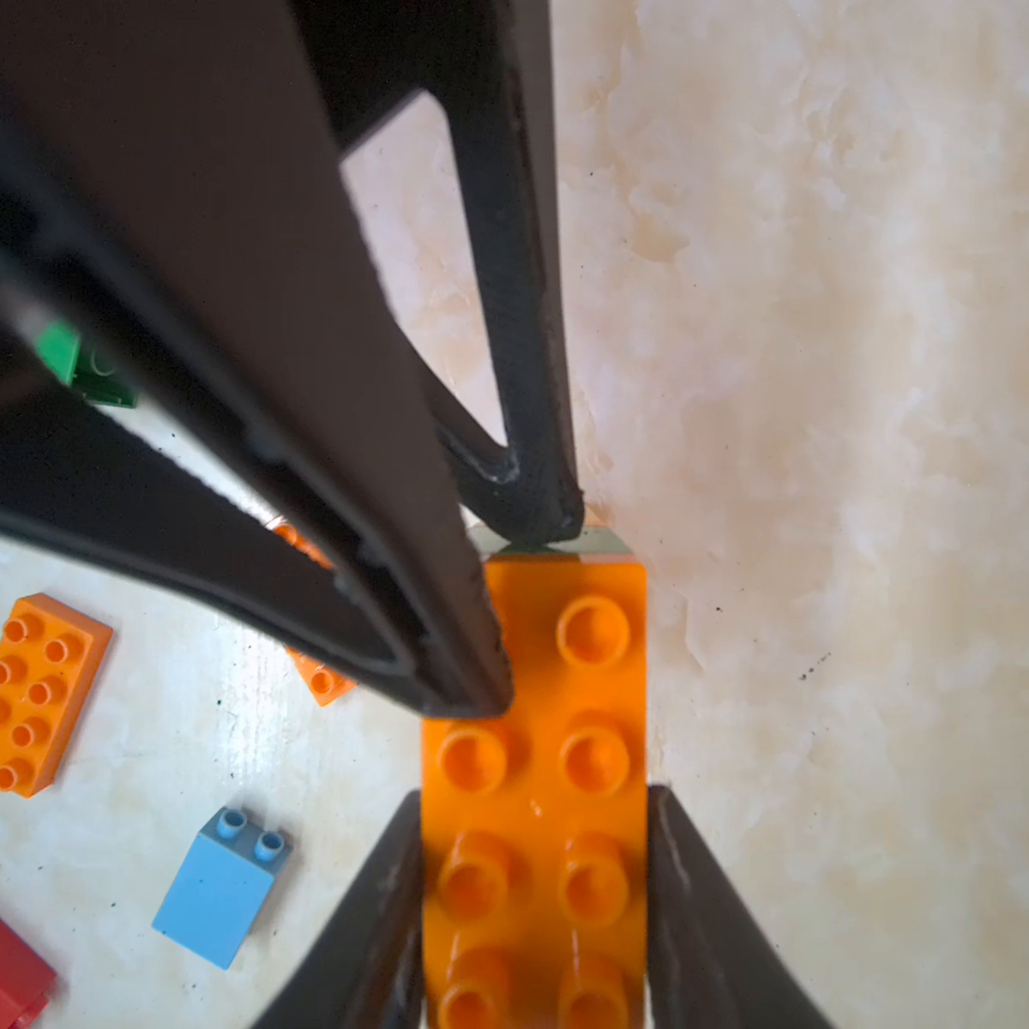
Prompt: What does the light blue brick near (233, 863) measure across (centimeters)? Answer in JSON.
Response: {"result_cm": 3.2}

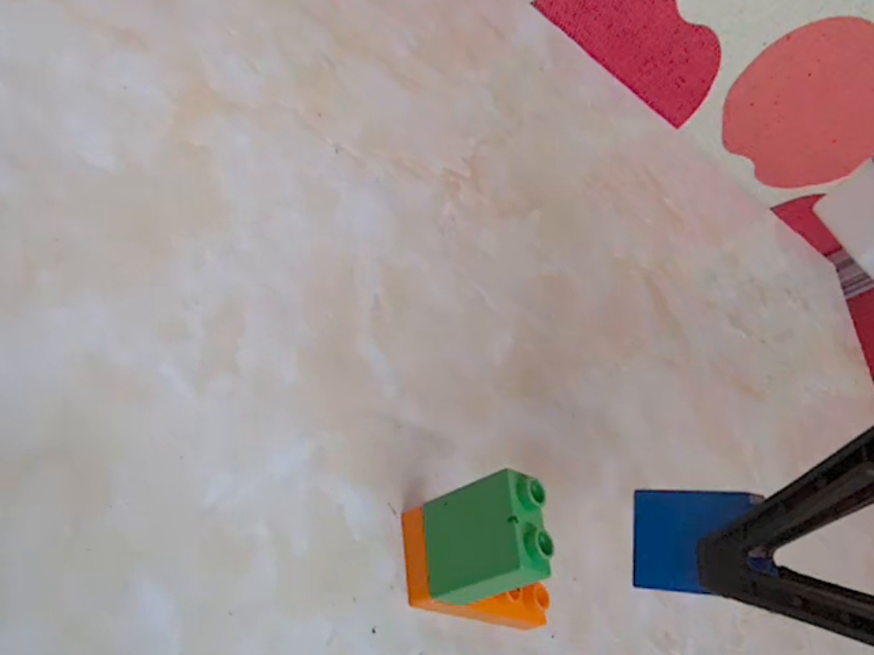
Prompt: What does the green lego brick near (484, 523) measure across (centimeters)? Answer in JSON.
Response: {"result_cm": 4.1}

